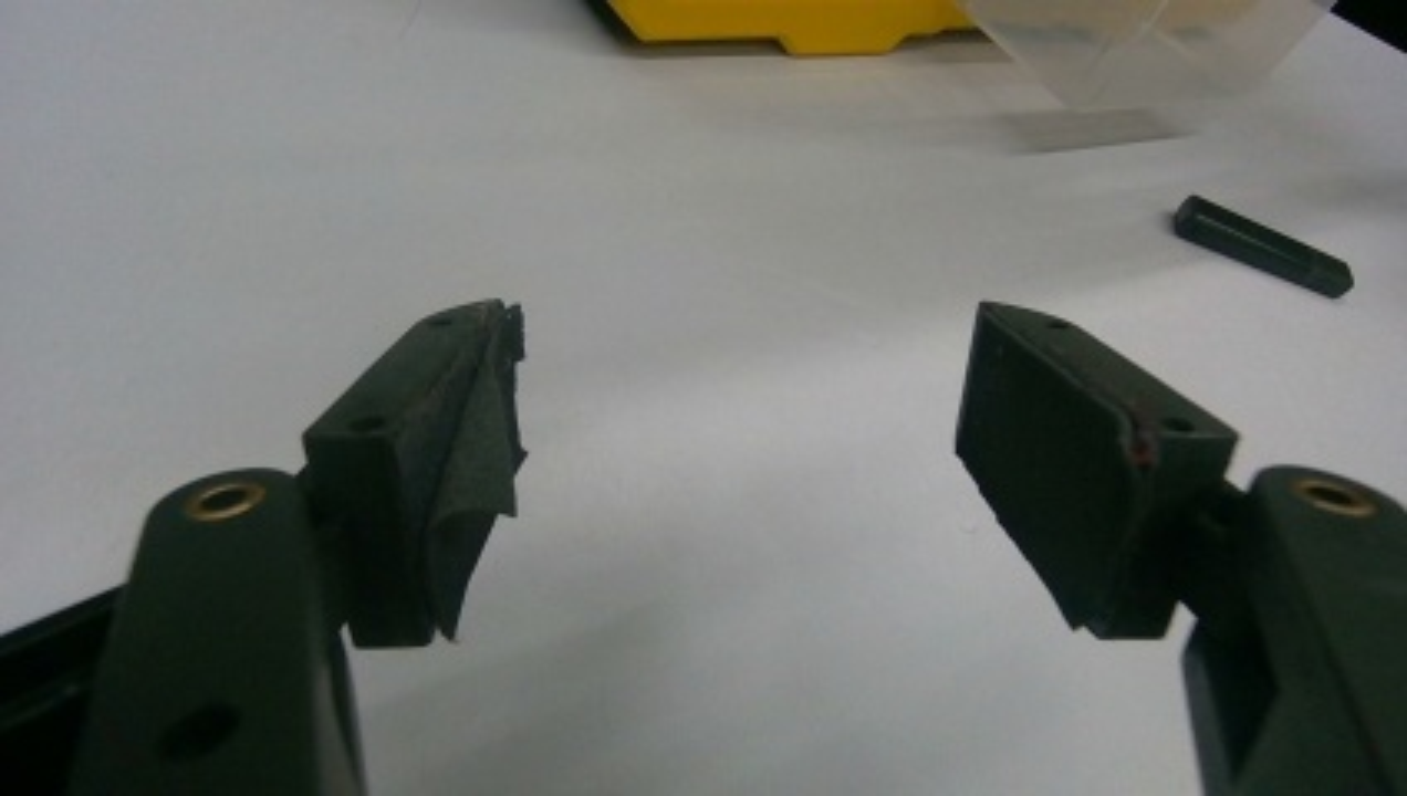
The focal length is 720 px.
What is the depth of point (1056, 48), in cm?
25.0
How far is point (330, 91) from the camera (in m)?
0.21
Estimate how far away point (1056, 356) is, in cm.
9.0
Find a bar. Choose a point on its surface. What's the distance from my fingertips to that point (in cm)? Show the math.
Where the fingertips would meet: at (735, 367), depth ≈ 10.8 cm
Bar: at (1262, 247), depth ≈ 25.4 cm
Ahead = object depth - fingertip depth = 25.4 - 10.8 = 14.6 cm
Right of the fingertips ≈ 19.4 cm
Down from the fingertips ≈ -4.9 cm
Straight-line distance = sqrt(ahead^2 + right^2 + down^2) = sqrt(14.6^2 + 19.4^2 + (-4.9)^2) = 24.8 cm
